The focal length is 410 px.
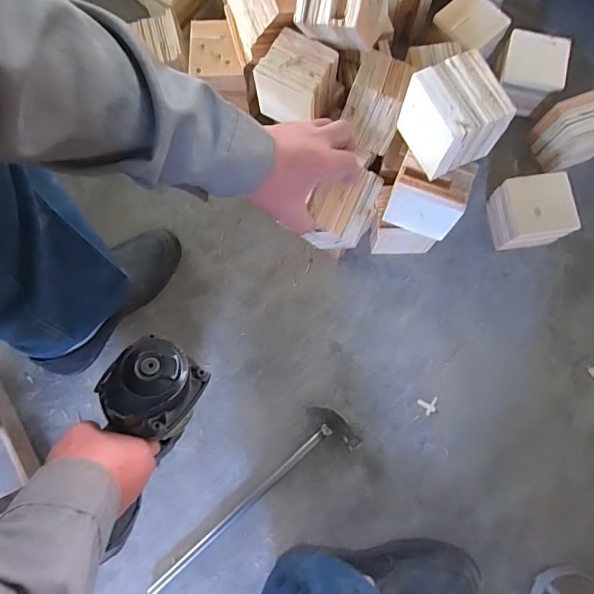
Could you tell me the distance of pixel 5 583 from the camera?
27.6 cm

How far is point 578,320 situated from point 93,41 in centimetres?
73.7

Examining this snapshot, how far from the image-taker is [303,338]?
66.1 cm

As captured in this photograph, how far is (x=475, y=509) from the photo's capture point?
1.960 ft

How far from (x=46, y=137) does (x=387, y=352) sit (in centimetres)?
53.1

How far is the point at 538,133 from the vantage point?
695 mm

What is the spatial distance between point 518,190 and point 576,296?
20.4 centimetres

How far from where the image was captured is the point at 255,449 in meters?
0.624

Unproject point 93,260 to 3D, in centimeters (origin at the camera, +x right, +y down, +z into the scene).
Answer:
(-26.3, -4.7, 52.9)

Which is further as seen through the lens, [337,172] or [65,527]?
[337,172]

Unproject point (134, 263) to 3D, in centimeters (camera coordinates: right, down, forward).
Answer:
(-24.8, -5.1, 62.4)

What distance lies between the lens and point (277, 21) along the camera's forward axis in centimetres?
55.4

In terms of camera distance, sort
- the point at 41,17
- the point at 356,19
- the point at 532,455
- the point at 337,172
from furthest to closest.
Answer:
the point at 532,455, the point at 356,19, the point at 337,172, the point at 41,17

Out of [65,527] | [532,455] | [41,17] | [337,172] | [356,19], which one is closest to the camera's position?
[41,17]

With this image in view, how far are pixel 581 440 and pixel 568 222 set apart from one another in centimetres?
32.7

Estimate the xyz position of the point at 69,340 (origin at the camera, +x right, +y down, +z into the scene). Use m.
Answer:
(-0.307, 0.059, 0.553)

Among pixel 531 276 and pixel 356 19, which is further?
pixel 531 276

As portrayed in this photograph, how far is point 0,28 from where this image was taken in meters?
0.220

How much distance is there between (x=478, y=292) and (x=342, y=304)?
0.738 ft

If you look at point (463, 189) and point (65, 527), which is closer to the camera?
point (65, 527)

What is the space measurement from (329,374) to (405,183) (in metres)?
0.309

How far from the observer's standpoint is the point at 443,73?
0.467 metres

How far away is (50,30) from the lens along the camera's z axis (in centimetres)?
25.0
